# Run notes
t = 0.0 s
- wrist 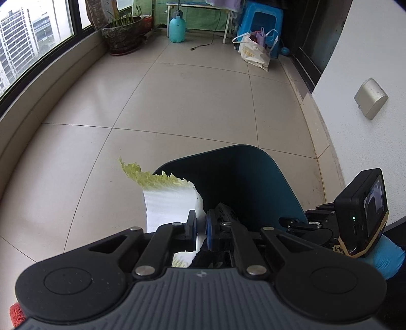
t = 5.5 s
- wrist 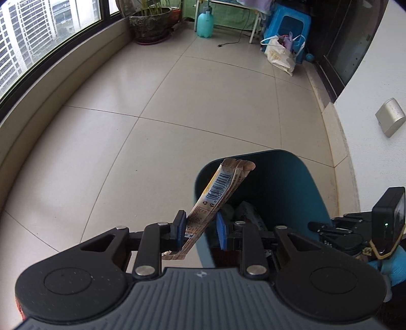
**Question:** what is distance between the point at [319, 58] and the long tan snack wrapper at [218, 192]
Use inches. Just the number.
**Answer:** 65.1

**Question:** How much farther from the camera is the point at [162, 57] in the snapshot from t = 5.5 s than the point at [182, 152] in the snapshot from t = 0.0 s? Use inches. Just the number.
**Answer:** 13.9

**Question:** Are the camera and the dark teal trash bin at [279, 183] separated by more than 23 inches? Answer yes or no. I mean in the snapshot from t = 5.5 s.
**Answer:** No

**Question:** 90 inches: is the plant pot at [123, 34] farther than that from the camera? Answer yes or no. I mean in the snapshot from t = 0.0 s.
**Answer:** No

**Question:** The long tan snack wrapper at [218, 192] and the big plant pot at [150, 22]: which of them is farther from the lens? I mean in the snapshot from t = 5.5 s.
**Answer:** big plant pot

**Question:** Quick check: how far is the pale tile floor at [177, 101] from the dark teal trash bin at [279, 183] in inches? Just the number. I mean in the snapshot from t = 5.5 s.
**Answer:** 22.3

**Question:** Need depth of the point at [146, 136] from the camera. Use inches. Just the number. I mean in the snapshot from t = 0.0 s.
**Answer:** 25.6

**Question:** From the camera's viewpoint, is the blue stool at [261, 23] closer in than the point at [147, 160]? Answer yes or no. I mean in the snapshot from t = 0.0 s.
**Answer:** No

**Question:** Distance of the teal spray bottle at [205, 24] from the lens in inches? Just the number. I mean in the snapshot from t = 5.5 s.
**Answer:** 45.6

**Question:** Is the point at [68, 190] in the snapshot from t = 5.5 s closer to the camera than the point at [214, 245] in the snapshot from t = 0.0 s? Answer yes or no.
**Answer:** No

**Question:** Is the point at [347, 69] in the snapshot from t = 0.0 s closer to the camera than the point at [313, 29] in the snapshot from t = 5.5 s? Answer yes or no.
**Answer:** Yes

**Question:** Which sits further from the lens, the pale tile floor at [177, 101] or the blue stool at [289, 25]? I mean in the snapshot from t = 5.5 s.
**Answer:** blue stool

